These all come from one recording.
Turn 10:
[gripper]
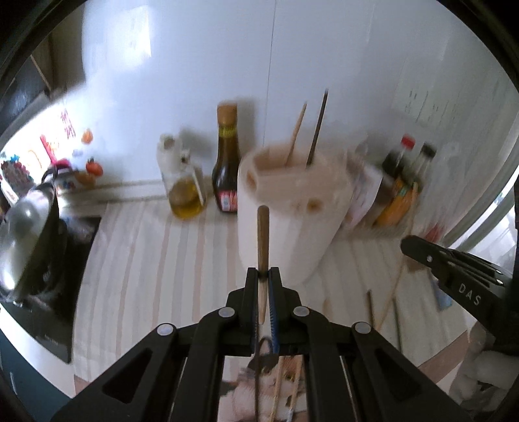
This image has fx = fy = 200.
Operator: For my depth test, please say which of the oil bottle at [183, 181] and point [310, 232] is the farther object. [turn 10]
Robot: The oil bottle at [183, 181]
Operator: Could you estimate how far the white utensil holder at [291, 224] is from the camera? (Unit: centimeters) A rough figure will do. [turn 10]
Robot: 19 centimeters
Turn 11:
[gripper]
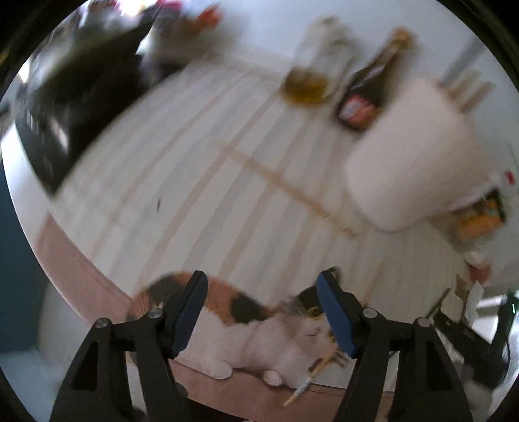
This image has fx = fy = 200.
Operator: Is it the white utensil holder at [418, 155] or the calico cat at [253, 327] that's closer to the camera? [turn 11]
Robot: The white utensil holder
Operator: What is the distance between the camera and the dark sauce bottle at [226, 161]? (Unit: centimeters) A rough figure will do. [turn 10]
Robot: 32 centimeters
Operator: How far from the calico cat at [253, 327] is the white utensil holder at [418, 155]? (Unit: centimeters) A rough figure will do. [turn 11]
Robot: 24 centimeters
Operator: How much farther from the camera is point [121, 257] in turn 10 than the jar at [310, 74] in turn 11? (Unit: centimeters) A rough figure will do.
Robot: 9 centimeters
